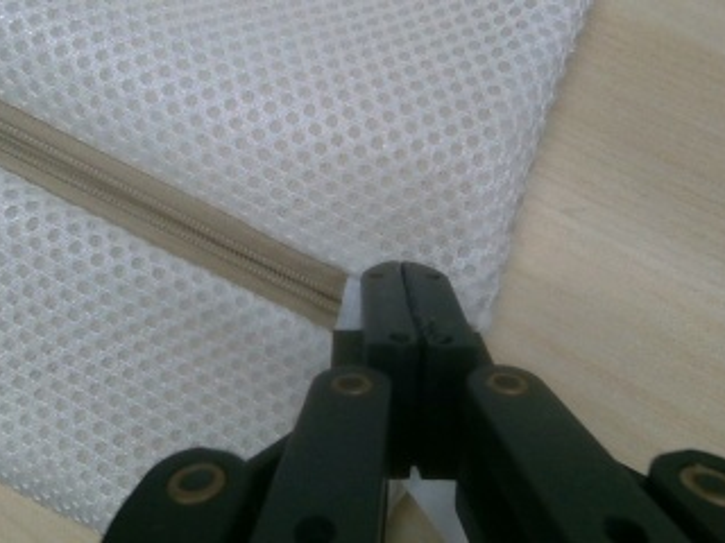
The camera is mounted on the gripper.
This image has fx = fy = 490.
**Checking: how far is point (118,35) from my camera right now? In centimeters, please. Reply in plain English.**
The z-distance from the camera to point (118,35) is 12.2 centimeters.

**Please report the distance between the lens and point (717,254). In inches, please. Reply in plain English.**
The z-distance from the camera to point (717,254) is 4.8 inches.

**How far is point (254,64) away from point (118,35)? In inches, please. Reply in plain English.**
Straight-line distance, point (254,64) to point (118,35): 1.8 inches.

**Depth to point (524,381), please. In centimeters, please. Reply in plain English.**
Looking through the camera, point (524,381) is about 6.9 centimeters away.

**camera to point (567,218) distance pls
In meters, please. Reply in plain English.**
Point (567,218) has a depth from the camera of 0.123 meters.

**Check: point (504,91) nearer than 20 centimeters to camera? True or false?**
true

